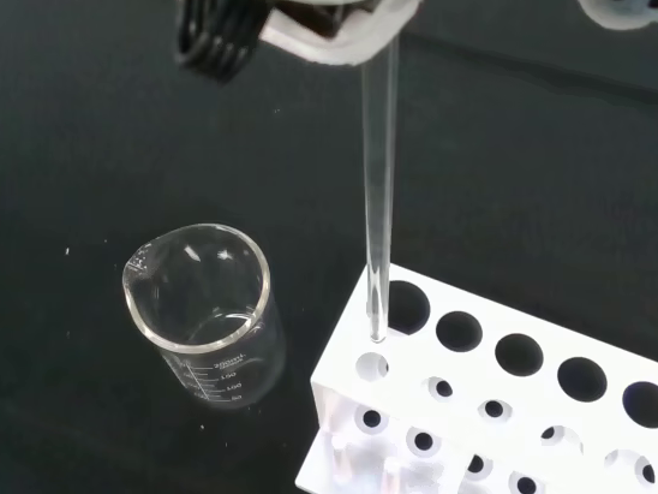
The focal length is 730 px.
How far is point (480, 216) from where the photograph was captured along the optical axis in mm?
471

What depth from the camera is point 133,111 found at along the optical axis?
529mm

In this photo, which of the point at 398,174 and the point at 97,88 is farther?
the point at 97,88

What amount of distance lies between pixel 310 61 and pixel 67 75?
180mm

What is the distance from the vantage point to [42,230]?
48.3cm

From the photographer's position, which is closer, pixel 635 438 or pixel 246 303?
pixel 635 438

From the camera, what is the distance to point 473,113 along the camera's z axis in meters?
0.513

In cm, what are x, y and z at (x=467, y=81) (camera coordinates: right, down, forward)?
(10.0, -11.9, 52.8)

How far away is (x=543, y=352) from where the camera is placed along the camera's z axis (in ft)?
1.102

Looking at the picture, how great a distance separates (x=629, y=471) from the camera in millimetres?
387

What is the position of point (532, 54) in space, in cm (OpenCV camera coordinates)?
(14.8, -14.0, 53.6)

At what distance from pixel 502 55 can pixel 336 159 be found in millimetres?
150

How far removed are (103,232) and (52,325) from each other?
68mm

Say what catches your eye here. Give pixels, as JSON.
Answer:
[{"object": "rod", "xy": [380, 195]}]

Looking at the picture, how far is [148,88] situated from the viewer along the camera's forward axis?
54.0 cm

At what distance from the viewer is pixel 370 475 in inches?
15.38

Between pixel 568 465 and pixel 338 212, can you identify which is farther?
pixel 338 212

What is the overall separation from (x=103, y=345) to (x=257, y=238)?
0.113 metres
